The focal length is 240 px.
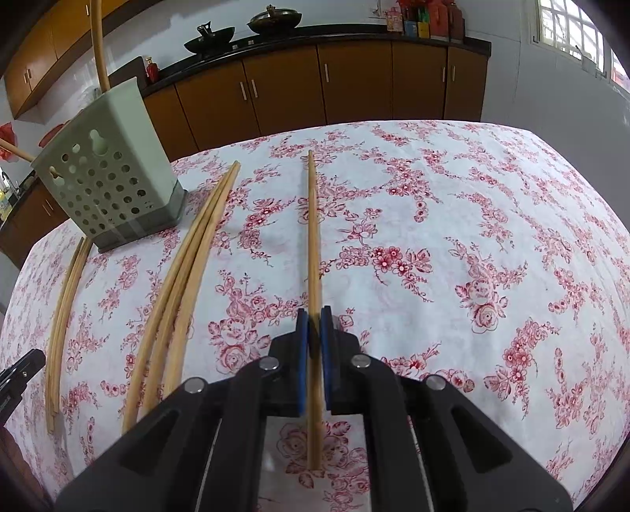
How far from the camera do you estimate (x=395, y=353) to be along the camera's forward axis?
0.371 ft

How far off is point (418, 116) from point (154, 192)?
155.7 cm

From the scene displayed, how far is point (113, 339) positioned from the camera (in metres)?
0.131

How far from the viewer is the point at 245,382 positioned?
6.8cm

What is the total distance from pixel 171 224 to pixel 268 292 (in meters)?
0.130

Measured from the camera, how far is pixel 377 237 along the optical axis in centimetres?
16.3

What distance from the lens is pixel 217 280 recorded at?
0.155 metres

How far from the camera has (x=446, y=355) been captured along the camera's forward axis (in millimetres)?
106

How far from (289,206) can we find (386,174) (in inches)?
3.78

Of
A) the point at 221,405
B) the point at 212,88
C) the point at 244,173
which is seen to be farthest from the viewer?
the point at 212,88

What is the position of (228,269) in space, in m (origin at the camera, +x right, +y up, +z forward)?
(-0.060, -0.008, 0.161)

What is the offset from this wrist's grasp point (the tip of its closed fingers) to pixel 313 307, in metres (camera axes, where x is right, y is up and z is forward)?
(-0.001, 0.009, 0.003)

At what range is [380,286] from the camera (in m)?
0.139

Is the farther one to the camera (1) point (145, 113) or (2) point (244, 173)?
(2) point (244, 173)

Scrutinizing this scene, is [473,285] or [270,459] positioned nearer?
[270,459]

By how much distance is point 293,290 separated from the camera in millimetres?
144

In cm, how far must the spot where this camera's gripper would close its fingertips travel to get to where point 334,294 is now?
2.1

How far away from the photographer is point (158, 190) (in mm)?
174

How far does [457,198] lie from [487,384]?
153mm

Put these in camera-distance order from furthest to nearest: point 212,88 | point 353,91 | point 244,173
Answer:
point 353,91 → point 212,88 → point 244,173

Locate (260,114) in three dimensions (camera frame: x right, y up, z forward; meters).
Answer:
(-0.288, 0.768, 1.116)

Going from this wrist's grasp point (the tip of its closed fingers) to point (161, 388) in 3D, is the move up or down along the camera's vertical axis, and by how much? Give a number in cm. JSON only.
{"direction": "down", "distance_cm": 4.3}

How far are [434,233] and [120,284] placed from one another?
26.3 centimetres

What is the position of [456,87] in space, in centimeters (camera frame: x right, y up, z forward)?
(90.2, 107.6, 104.7)

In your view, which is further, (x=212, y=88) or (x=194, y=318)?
(x=212, y=88)

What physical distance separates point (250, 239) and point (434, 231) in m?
0.136

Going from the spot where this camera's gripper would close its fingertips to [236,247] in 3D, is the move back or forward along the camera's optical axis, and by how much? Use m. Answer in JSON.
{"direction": "forward", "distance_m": 0.044}
